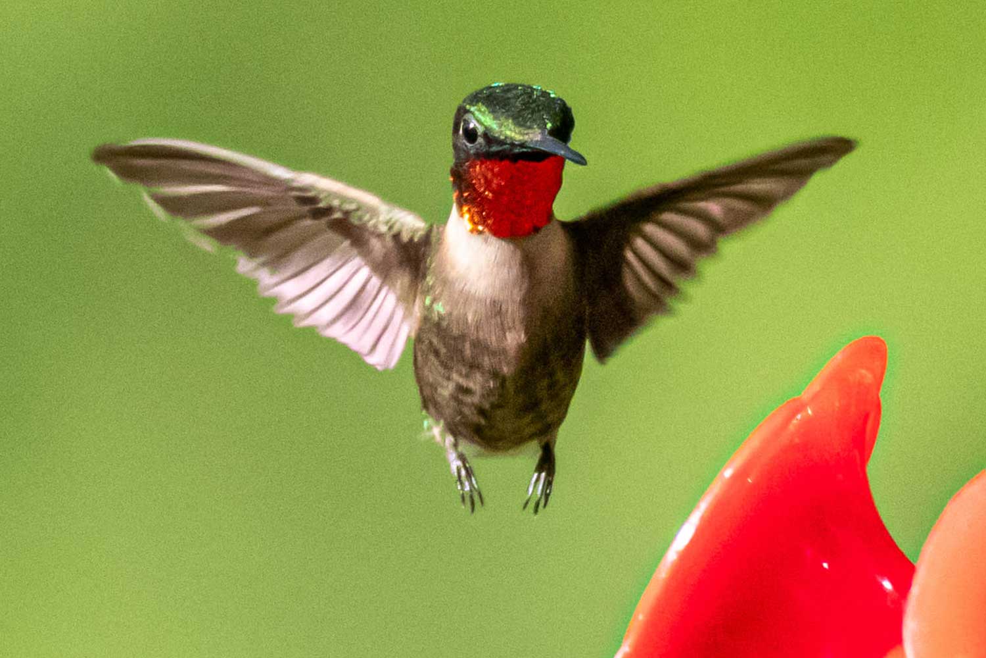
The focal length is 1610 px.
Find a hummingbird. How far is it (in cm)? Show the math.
Position in the image: (471, 266)
Edge pixels: (93, 154), (844, 154)
Size in pixels = 844 - 93 = 751 px
Real size ≈ 8.6 cm
Depth = focal length × real size / size in pixels = 1610 × 8.6 / 751 = 18.4 cm
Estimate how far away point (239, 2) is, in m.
0.258
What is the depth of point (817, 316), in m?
0.249
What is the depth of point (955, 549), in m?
0.130
